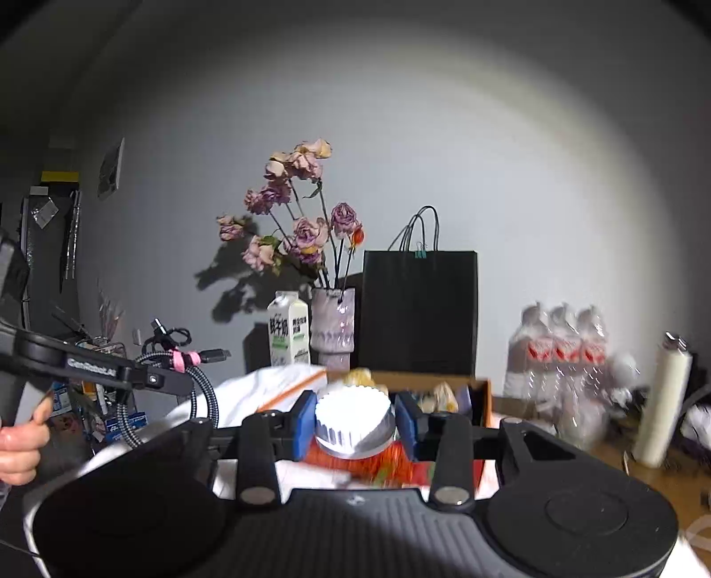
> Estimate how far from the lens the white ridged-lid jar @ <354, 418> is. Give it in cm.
11.7 centimeters.
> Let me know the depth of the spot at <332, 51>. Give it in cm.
74.4 centimeters.
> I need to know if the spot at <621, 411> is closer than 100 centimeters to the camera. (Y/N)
Y.
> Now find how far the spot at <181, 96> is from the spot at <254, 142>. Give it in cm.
66.1 centimeters.
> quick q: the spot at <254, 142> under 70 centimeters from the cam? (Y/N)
N.
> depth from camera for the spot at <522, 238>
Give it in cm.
62.9 centimeters.
